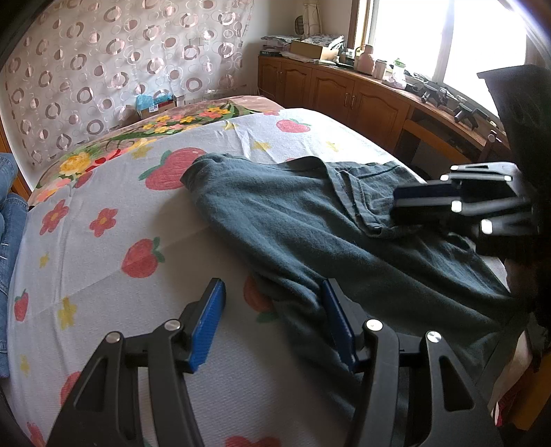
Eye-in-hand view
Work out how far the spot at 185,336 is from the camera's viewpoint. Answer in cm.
7
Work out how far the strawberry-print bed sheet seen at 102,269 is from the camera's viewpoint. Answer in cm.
12
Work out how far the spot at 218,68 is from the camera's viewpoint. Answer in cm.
145
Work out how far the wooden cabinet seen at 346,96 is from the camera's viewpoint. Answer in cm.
115
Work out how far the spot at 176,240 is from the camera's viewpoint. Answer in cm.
14
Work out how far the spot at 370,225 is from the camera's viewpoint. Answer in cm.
14
